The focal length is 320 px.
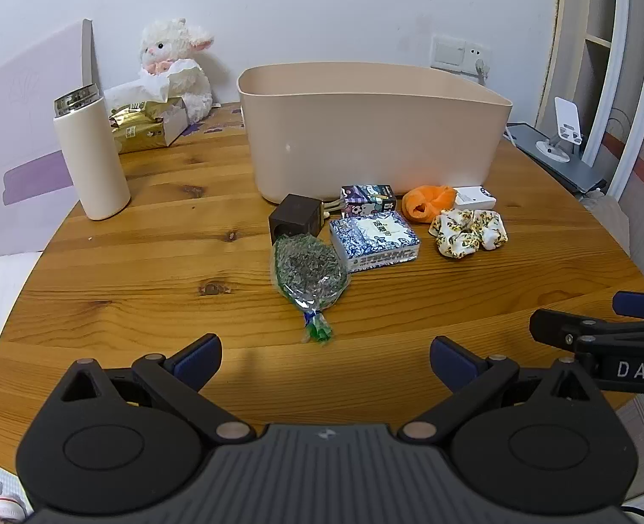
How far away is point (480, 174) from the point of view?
320 millimetres

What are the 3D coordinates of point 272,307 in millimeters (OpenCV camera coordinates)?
(-35, 32, 225)

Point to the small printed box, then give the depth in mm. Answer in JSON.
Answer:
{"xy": [368, 199], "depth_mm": 286}

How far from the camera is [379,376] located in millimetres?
186

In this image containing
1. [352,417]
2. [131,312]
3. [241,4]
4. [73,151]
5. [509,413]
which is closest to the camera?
[509,413]

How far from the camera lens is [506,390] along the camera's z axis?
8.0 centimetres

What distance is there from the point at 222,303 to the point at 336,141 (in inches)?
6.42

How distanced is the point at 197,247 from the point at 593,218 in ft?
1.67

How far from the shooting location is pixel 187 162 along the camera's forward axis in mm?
403

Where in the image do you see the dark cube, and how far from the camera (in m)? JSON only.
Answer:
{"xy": [295, 217], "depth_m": 0.250}

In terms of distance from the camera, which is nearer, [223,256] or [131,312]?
[131,312]

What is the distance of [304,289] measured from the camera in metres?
0.21

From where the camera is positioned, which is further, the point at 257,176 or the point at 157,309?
the point at 257,176

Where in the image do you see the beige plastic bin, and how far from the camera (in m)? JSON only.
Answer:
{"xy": [369, 132], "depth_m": 0.258}

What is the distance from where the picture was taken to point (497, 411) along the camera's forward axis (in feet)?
0.20

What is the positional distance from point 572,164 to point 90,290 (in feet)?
2.97

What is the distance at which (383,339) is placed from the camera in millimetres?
206

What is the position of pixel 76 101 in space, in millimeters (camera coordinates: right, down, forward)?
(-250, -161, 217)

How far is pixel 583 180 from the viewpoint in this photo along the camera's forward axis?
0.51m

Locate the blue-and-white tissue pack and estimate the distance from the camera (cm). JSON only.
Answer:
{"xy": [376, 239], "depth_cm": 24.6}

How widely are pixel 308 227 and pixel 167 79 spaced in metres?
0.41
